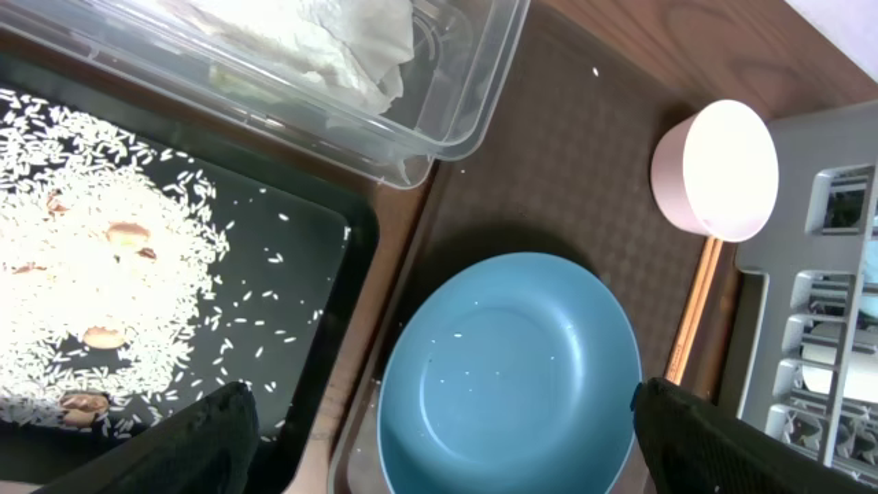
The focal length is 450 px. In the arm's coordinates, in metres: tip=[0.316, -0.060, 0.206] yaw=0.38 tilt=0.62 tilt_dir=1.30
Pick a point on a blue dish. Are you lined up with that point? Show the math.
Blue dish: at (513, 371)
Where the gripper would land if lowered straight down: (311, 305)
Offset right in the image: about 0.149 m
Offset up in the image: about -0.053 m
Image right, in the arm's axes = (cos(yaw), sin(yaw)) = (cos(0.38), sin(0.38)) = (0.929, 0.371)
Image up, in the arm's axes = (-sin(yaw), cos(yaw)) = (-0.371, 0.929)
Move = offset right * image right + offset up * image up = 0.149 * (0.929, 0.371) + (-0.053) * (-0.371, 0.929) = (0.158, 0.006) m
Goal = tip + move = (0.316, -0.060) + (0.158, 0.006) = (0.474, -0.054) m
Distance to move = sqrt(0.158^2 + 0.006^2) = 0.158 m
Lined up (within 0.02 m)? 0.158 >= 0.02, so no
